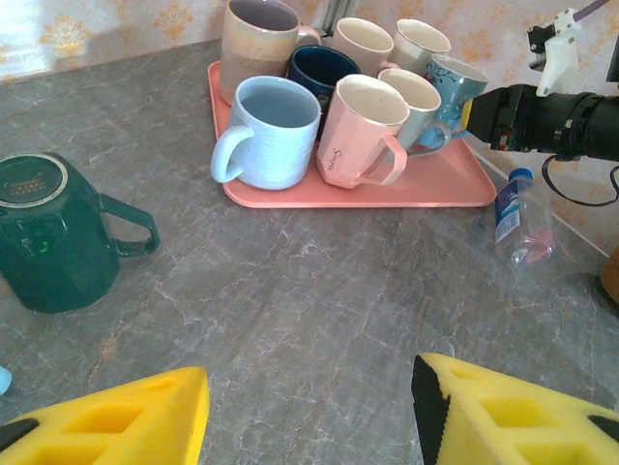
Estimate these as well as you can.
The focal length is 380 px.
**A caption banner slides in from one edge of the photo. From which edge, top or bottom, must it come to cover the dark green mug near column 61, row 252 before the light blue mug near column 265, row 145?**
bottom

**From the camera's view, is it untrue that the handle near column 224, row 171 is not to the right of the dark green mug near column 61, row 252?**
yes

**In a horizontally flipped copy of this photo, which side of the handle would the dark green mug near column 61, row 252 be on: right or left?**
right

**Would packing the light blue mug near column 265, row 145 away shrink the tally of items right of the gripper in the camera's view?**
no

